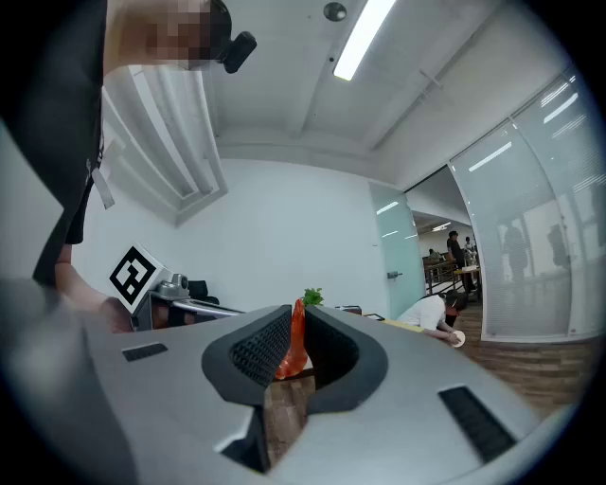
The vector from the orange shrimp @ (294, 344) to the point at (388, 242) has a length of 2.01 m.
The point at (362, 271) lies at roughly 1.60 m from the camera.
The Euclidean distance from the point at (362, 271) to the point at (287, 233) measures 0.98 m.
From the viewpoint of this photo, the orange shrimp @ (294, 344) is 0.09 m away.
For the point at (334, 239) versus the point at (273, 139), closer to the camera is the point at (334, 239).
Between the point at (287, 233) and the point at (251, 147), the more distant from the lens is the point at (251, 147).
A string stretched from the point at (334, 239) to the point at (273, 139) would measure 1.76 m.
